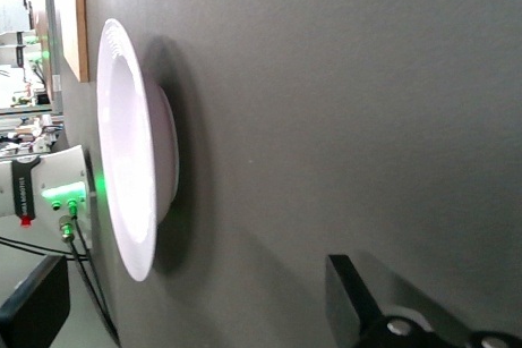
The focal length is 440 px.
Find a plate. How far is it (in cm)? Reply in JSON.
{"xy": [125, 194], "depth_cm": 43.3}
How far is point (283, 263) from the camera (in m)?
0.207
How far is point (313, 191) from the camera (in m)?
0.181
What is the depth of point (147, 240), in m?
0.315
